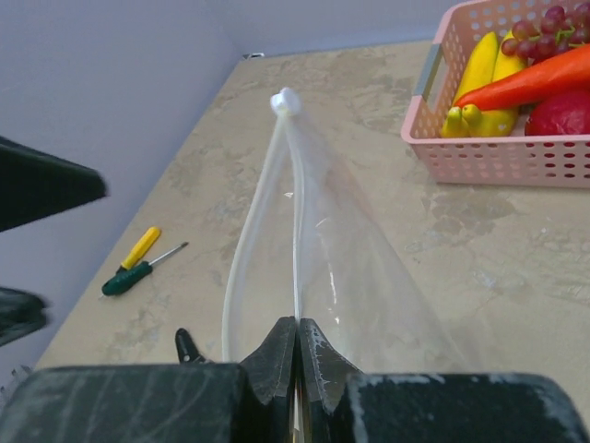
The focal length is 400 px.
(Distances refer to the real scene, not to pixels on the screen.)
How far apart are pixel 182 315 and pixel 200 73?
513 millimetres

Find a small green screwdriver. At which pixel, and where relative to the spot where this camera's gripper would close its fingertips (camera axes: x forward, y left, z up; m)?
(136, 269), offset (0.490, 0.251, -0.037)

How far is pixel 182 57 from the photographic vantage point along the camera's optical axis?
0.792 meters

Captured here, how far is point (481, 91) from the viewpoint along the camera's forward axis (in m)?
0.409

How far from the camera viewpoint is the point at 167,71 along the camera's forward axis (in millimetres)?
776

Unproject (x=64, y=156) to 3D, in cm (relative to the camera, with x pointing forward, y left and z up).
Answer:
(66.9, 38.3, 10.8)

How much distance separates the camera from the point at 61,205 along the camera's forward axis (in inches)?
8.17

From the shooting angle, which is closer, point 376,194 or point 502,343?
point 502,343

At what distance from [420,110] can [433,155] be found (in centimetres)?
5.1

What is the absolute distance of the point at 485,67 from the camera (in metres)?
0.454

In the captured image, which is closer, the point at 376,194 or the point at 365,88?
the point at 376,194

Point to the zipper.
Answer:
(297,212)

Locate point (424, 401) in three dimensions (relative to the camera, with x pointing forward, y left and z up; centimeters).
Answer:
(3.1, -1.0, -1.4)

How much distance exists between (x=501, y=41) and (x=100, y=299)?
700 mm

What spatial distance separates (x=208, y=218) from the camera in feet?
2.096

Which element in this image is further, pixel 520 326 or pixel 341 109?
pixel 341 109

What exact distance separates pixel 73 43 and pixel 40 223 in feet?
0.973

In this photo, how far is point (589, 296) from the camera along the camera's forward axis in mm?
322

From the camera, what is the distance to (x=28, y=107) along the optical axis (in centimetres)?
62.2
